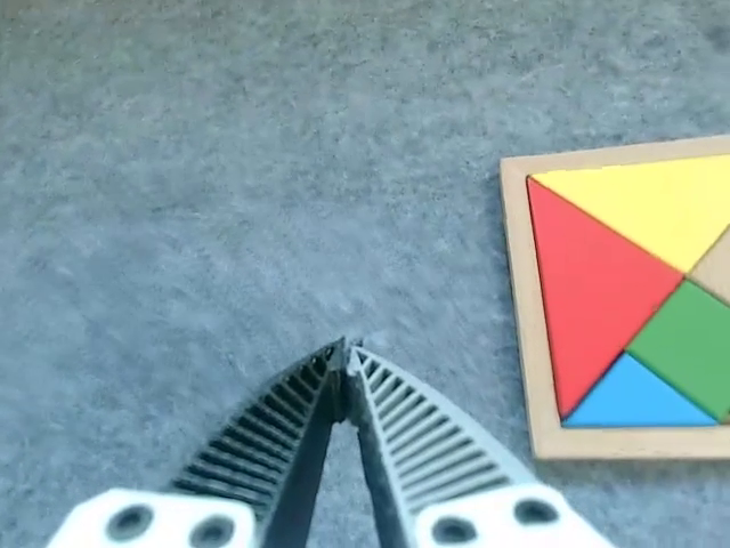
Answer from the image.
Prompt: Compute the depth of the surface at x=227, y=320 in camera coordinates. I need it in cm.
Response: 22.3 cm

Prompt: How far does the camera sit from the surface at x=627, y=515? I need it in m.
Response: 0.168 m

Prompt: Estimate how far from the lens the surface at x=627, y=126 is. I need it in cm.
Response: 22.4 cm

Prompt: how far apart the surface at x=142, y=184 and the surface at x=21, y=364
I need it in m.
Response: 0.101 m

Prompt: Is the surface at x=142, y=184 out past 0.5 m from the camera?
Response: No

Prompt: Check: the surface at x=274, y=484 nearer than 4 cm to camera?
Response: No

